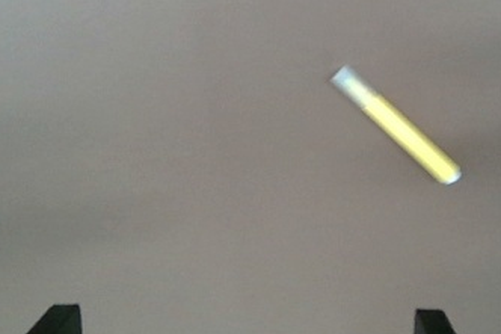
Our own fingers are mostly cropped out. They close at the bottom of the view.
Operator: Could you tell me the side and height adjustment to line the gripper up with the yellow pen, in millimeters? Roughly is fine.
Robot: Right: 93 millimetres, up: 17 millimetres
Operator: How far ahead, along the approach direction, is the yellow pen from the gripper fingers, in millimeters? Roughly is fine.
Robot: Around 311 millimetres
